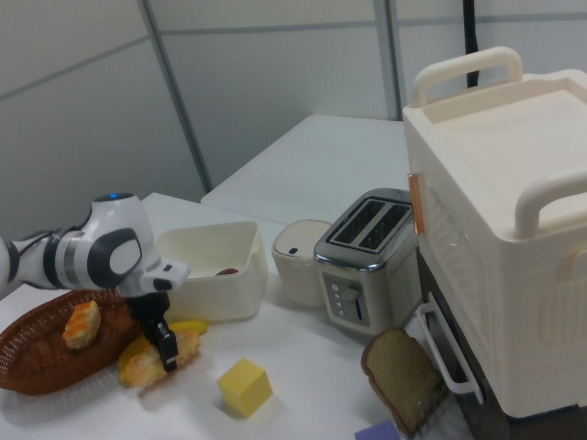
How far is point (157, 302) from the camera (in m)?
1.003
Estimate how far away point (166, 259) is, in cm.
101.7
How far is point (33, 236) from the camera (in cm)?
91.4
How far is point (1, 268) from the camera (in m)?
0.677
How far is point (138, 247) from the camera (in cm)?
92.4
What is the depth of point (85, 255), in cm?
85.4
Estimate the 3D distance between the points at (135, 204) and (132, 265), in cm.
10.7
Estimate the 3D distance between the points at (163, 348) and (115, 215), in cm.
26.2
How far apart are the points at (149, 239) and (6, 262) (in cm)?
30.2
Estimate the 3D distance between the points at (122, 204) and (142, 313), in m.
0.208
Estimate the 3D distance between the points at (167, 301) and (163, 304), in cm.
1.5
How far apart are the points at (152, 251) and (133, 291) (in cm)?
7.6
